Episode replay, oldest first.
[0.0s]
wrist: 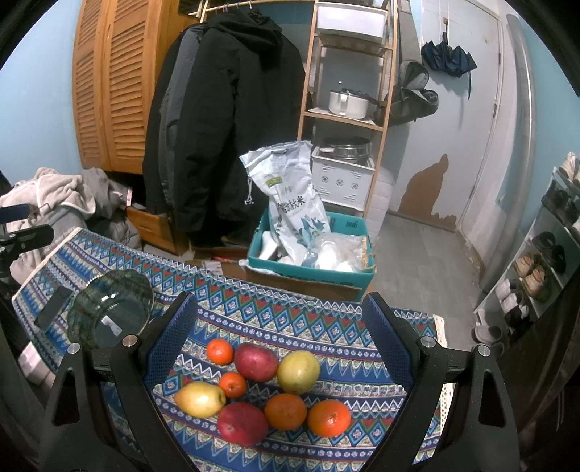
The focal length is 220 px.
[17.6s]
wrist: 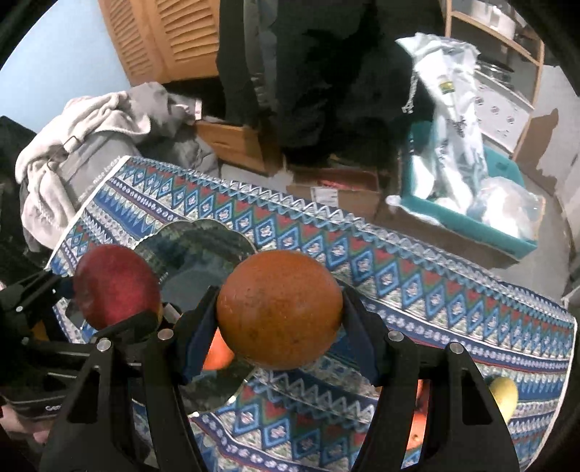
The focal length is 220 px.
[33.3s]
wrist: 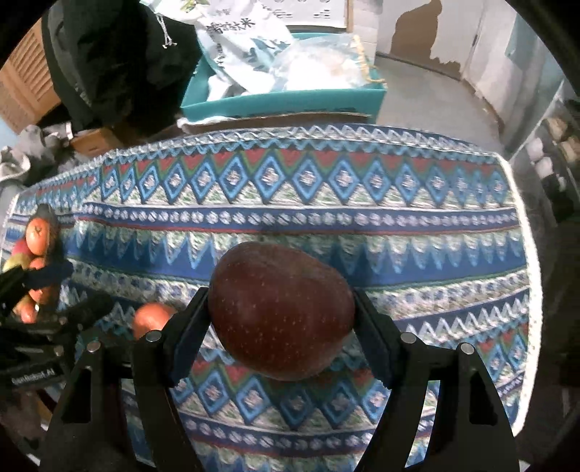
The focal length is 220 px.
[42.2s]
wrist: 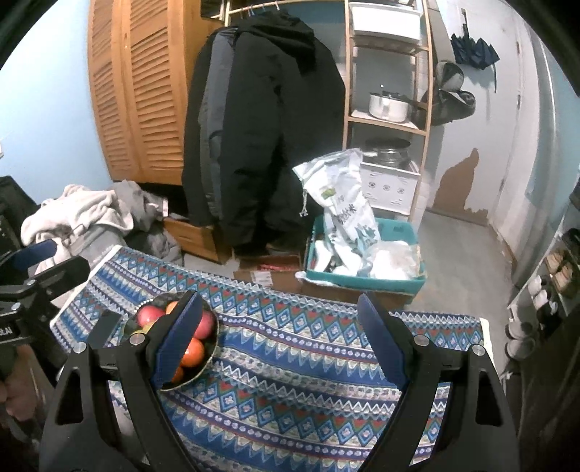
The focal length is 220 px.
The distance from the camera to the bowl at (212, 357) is 0.368 m.
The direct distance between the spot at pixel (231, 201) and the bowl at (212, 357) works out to 0.435 m.
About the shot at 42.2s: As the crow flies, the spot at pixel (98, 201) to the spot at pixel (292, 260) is 0.794 m.
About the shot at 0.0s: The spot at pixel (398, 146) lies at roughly 0.899 m from the camera.
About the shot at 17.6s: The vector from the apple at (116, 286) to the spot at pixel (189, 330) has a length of 0.090 m.
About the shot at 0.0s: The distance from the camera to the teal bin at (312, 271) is 0.576 m.
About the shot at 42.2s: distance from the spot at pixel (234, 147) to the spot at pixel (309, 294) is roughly 0.466 m
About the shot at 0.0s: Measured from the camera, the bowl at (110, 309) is 0.392 m away.
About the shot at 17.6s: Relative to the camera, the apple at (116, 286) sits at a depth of 0.119 m.
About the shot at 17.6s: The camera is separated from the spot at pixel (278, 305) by 0.084 m.
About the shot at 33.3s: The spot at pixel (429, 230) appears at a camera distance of 0.190 m.
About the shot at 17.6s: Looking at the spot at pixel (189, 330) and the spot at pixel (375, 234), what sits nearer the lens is the spot at pixel (189, 330).
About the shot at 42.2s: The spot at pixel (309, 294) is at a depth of 0.642 m.
